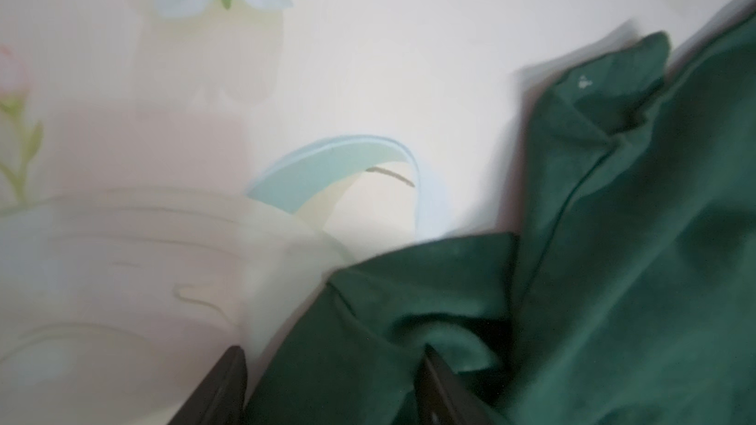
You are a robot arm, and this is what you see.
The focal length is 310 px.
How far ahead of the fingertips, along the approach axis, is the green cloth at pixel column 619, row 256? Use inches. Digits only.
0.7
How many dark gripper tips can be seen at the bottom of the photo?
Two dark gripper tips can be seen.
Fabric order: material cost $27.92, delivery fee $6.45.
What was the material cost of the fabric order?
$27.92
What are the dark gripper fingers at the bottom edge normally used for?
They are used for grasping and holding objects.
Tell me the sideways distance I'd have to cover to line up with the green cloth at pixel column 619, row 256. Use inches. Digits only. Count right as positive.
+3.6
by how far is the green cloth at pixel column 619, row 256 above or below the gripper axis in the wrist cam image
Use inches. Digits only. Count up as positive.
+1.0
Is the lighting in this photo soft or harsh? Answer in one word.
Soft
